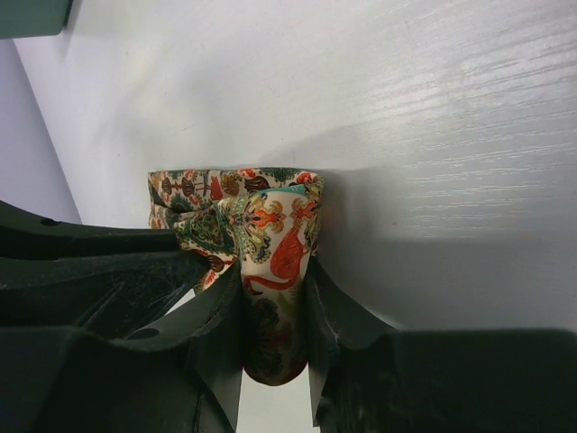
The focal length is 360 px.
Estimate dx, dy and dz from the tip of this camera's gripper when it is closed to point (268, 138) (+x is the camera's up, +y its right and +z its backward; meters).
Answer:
(0.054, -0.004, -0.003)

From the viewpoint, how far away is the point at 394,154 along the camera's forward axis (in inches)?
4.26

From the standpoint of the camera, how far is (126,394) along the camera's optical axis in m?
0.044

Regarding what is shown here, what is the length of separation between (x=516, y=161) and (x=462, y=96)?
2.0 centimetres

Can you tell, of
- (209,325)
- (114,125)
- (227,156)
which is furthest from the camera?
(114,125)

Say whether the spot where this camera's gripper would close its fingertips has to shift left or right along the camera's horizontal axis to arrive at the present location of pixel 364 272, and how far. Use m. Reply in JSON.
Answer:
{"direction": "right", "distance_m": 0.033}

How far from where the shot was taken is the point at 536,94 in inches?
3.02

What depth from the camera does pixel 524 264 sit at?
90mm

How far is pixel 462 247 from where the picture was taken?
0.101 m

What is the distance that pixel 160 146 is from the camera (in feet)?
0.795

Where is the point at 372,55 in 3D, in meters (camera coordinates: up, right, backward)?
(0.048, 0.024, -0.103)

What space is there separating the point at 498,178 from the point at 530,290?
0.099 ft

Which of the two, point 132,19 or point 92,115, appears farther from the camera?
point 92,115

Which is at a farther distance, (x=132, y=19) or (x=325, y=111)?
(x=132, y=19)

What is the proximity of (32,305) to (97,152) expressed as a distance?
0.898 feet

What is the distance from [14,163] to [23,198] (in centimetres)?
6.3

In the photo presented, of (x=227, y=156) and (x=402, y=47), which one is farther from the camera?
(x=227, y=156)

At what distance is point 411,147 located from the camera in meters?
0.103

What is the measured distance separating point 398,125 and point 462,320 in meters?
0.062

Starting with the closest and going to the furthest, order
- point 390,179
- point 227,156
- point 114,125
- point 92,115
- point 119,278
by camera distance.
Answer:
point 390,179, point 119,278, point 227,156, point 114,125, point 92,115

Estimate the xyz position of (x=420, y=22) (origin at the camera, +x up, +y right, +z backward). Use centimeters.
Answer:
(5.0, 3.3, -9.0)

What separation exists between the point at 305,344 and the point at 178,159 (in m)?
0.152

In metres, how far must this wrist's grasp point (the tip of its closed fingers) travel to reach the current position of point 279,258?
0.036

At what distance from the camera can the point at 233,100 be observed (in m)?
0.162

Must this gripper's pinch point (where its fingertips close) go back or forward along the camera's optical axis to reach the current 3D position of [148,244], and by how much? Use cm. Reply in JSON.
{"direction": "forward", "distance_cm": 3.5}

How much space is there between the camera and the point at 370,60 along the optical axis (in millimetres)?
104

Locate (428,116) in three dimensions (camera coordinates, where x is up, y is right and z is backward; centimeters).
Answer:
(2.8, 3.8, -9.6)
